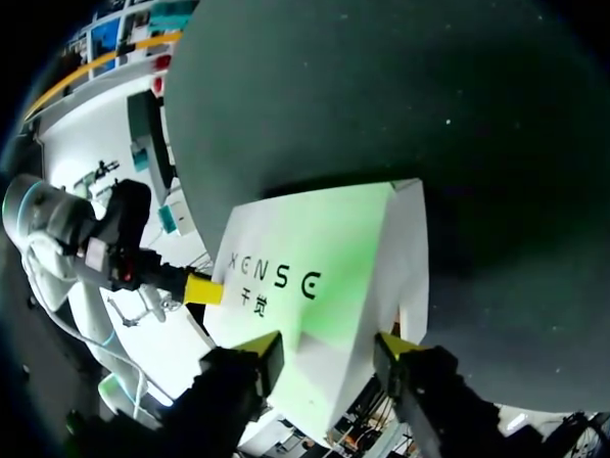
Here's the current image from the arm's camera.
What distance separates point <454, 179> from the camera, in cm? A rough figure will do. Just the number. 10
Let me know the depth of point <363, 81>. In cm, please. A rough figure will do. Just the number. 12
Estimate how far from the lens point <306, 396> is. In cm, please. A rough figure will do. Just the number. 10
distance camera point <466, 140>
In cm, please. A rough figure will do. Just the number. 9
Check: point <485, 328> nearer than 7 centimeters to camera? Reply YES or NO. NO.
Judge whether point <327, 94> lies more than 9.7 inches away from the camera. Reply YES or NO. NO.
